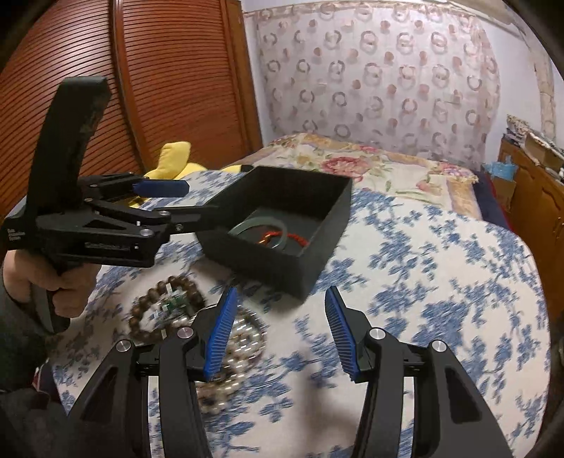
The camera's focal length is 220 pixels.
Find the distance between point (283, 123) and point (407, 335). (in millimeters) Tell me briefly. The segment joining point (283, 123) and point (407, 335) has a length of 2334 millimeters.
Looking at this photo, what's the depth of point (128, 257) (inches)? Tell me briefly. The distance between the lens and point (128, 257) is 3.9 inches.
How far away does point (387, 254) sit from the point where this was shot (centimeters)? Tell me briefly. The distance between the lens and point (387, 254) is 20.5 centimeters.
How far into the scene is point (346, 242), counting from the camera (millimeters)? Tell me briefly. The distance between the lens and point (346, 242) is 228 millimeters.
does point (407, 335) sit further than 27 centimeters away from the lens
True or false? False.
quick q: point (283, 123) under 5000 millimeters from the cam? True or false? True.
